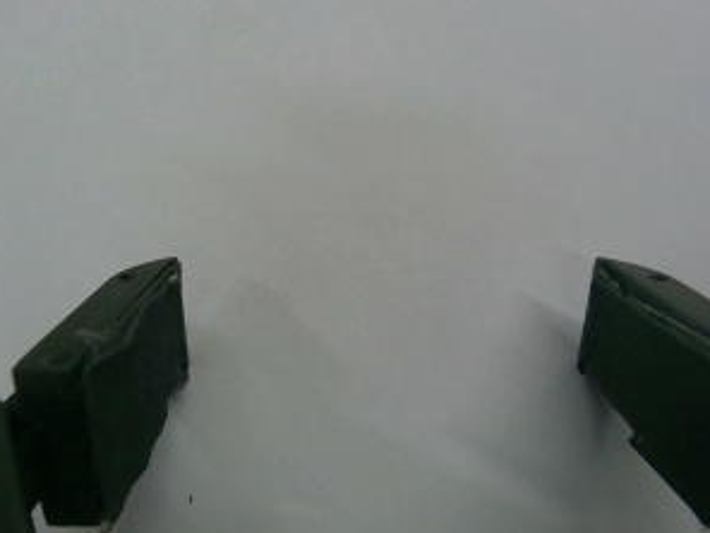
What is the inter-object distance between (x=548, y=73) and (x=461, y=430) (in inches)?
3.89

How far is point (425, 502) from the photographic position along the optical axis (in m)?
0.09

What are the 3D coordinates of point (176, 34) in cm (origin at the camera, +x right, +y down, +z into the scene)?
(-5.2, -6.8, 14.9)

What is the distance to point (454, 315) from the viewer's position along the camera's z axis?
0.11m

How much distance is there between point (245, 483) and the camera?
0.09 metres

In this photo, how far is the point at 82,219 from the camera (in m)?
0.12

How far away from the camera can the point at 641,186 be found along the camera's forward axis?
0.12 meters

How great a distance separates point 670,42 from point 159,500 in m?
0.17

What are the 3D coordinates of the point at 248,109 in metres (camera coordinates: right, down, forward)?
(-0.028, -0.041, 0.134)

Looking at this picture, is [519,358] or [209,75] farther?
[209,75]

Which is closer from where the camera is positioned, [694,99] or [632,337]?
[632,337]

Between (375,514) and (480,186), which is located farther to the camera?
(480,186)

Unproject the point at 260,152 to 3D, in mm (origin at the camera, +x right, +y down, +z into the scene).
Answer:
(-23, -28, 128)

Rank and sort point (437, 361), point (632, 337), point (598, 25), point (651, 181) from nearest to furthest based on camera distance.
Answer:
point (632, 337) → point (437, 361) → point (651, 181) → point (598, 25)

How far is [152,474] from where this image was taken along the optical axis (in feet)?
0.31

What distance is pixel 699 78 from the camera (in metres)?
0.14

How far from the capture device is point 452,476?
0.10m

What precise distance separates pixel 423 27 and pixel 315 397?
0.361 feet

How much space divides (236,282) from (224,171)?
30mm

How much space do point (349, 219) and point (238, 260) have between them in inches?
1.04

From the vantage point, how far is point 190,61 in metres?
0.14

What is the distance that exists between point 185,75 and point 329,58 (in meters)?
0.04

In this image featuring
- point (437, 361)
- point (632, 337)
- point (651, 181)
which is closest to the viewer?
point (632, 337)
